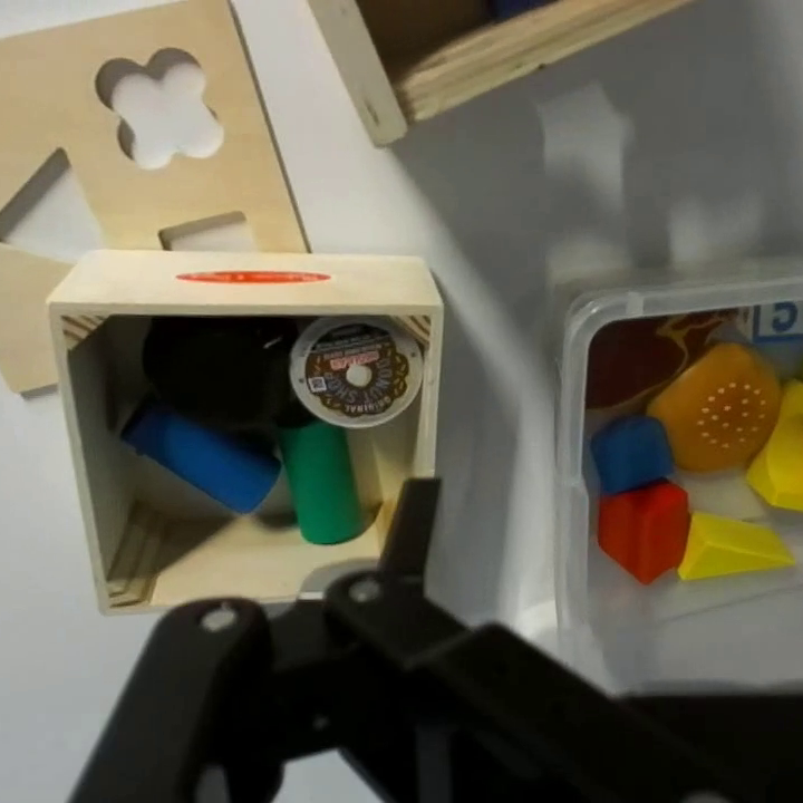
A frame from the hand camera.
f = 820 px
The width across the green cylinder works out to 3 cm.
